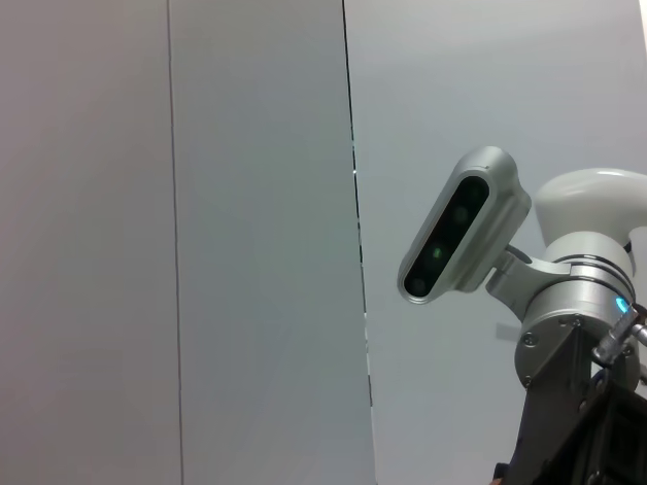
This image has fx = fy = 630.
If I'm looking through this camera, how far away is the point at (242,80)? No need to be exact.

70 centimeters

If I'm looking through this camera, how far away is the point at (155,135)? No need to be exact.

58 centimeters

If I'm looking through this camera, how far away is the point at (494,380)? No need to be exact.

84 centimeters

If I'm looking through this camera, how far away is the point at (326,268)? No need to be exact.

83 centimeters

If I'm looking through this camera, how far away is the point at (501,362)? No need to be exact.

84 centimeters

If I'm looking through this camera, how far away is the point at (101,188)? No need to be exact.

52 centimeters

